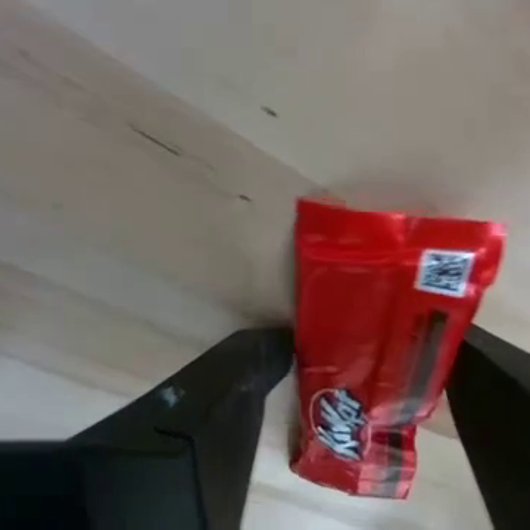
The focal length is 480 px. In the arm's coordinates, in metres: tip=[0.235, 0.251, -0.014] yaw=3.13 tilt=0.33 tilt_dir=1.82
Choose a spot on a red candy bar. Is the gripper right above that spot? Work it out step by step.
Red candy bar: pixel (386, 362)
Where the gripper would land: (366, 344)
Error right in the picture ≈ 0.001 m
Error up in the picture ≈ 0.013 m (measured parallel to the ground, though from here the point appears below the landing spot)
Picture right, in the arm's axes = (cos(yaw), sin(yaw)) = (cos(3.13), sin(3.13)) = (-1.000, 0.012)
Picture up, in the arm's axes = (-sin(yaw), cos(yaw)) = (-0.012, -1.000)
Move = error right × picture right + error up × picture up = 0.001 × (-1.000, 0.012) + 0.013 × (-0.012, -1.000) = (-0.001, -0.013) m
Goal = tip + move = (0.235, 0.251) + (-0.001, -0.013) = (0.234, 0.238) m
Length of the move = √((-0.001)² + (-0.013)²) = 0.013 m
Lined up (within 0.02 m)? 0.013 < 0.02, so yes
